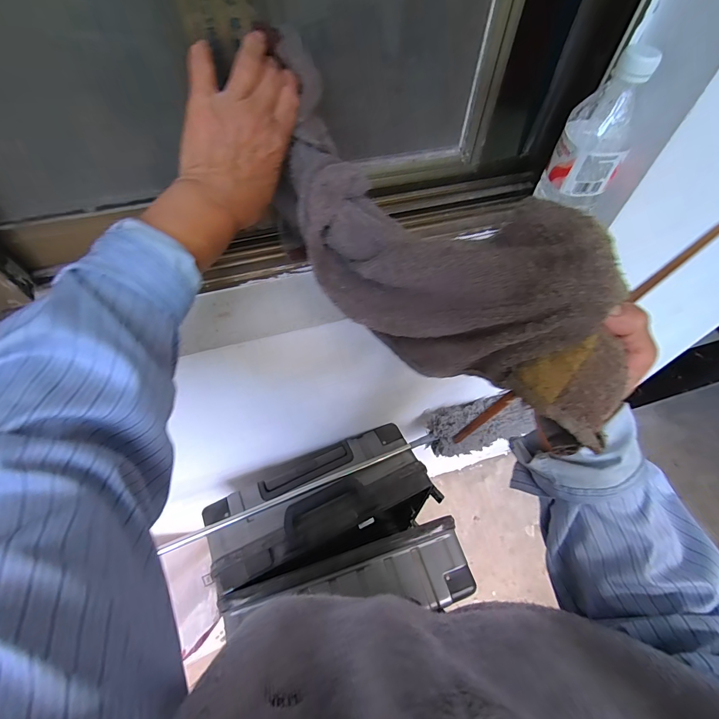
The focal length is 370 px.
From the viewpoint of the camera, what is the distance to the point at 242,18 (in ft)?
0.96

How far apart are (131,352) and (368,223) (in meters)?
0.19

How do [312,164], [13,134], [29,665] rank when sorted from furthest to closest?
[13,134] → [312,164] → [29,665]

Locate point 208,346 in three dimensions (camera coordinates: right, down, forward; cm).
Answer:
(-17.1, -1.5, 41.7)

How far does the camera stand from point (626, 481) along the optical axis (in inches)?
10.47

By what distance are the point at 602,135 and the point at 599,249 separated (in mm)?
260

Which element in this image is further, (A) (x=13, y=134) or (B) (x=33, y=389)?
(A) (x=13, y=134)

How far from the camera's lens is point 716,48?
30.7 cm

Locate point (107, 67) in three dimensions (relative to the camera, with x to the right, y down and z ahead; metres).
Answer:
(-0.308, -0.357, 0.450)

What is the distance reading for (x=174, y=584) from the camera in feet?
2.72

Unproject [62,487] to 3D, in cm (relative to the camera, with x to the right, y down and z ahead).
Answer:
(-14.0, 6.1, 17.4)

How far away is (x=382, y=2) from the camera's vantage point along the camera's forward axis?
35.2 cm

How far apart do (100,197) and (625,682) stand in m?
0.69

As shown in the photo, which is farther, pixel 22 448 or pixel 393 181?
pixel 393 181

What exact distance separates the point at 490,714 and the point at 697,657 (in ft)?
0.48

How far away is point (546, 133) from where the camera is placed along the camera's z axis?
0.49 metres

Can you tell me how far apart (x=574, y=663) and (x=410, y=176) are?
512mm

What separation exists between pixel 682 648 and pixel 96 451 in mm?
379

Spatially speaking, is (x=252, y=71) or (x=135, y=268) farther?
(x=252, y=71)

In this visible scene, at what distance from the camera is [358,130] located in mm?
431

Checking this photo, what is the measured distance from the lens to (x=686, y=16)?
32.6 centimetres

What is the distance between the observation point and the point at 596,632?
0.26m

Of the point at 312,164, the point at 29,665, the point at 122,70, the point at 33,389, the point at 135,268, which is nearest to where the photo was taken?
the point at 29,665
